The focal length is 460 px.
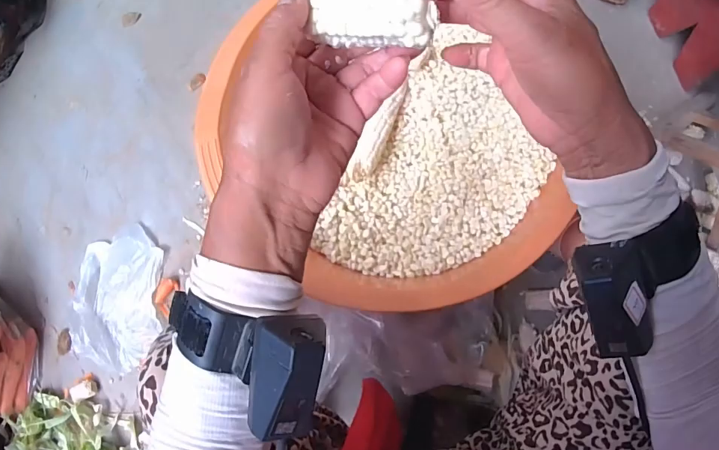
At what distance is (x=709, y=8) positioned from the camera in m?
0.532

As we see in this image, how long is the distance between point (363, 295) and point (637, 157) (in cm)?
42.3

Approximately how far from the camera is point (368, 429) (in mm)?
430

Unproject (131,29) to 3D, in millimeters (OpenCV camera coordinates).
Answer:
(-484, -410, 821)

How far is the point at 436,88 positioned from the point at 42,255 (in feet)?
2.691

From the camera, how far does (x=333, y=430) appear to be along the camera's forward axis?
412 mm

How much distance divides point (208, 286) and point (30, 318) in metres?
0.819

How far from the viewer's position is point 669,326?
217mm

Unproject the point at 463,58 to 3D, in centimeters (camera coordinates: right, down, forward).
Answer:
(6.3, -10.3, 26.5)

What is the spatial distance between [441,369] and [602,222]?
0.432 m

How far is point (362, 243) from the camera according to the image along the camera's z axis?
0.613 meters

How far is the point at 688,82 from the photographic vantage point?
26.82 inches

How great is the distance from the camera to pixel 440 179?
64.4 centimetres

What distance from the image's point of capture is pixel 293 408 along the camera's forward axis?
208mm

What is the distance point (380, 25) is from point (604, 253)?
0.157 metres

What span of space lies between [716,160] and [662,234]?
21.50 inches

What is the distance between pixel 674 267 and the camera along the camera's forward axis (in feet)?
0.686

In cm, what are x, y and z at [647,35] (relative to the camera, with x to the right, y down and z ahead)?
(56.5, -38.2, 72.4)
